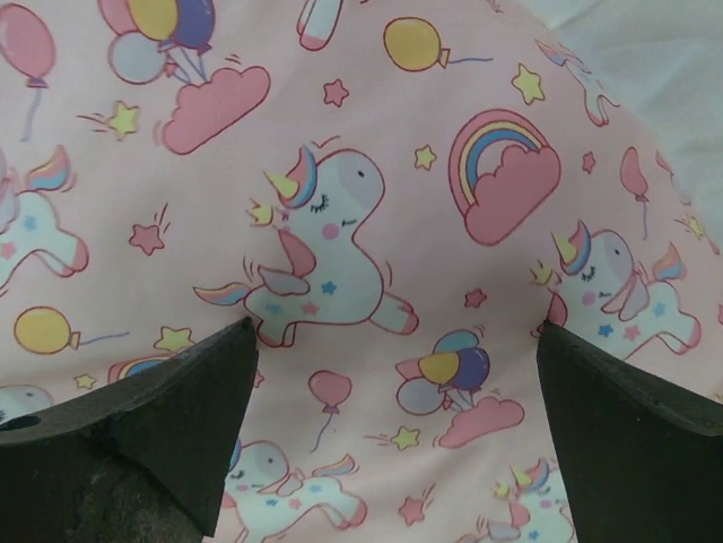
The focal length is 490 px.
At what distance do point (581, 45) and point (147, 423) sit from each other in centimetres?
17.4

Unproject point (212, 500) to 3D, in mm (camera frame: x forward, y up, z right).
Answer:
(118, -55, -35)

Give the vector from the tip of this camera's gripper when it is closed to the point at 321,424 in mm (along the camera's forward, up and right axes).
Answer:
(2, -28, -23)

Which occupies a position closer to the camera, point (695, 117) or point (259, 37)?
point (259, 37)

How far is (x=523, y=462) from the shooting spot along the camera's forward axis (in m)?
0.150

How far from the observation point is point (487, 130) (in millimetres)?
125

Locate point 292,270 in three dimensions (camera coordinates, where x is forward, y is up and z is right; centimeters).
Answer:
(13.1, 0.0, -1.8)

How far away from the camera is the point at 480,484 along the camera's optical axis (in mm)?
154

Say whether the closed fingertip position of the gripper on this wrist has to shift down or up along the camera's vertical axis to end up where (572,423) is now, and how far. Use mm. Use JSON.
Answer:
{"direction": "down", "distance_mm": 19}

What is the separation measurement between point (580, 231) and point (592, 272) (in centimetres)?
1.2

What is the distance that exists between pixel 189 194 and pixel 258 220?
1.9 cm

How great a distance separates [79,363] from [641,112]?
19.8cm

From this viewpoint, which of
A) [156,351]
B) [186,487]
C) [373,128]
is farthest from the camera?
[156,351]

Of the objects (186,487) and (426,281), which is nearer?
(186,487)

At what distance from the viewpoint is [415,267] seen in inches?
5.10

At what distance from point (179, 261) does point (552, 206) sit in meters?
0.102

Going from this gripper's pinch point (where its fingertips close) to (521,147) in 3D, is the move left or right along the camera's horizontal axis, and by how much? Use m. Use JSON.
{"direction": "right", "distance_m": 0.032}

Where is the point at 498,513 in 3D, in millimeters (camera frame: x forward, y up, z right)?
(158, -81, 46)

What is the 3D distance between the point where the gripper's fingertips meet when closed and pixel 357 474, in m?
0.048

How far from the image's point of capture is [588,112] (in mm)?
140

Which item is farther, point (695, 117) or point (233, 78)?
point (695, 117)

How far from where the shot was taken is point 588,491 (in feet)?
0.345

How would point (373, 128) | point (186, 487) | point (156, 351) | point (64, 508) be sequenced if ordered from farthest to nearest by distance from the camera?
point (156, 351), point (373, 128), point (186, 487), point (64, 508)

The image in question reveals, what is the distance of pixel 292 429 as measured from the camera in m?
0.152

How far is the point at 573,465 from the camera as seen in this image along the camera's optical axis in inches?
4.50

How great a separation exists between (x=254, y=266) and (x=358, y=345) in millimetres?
36

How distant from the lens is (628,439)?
0.087 meters
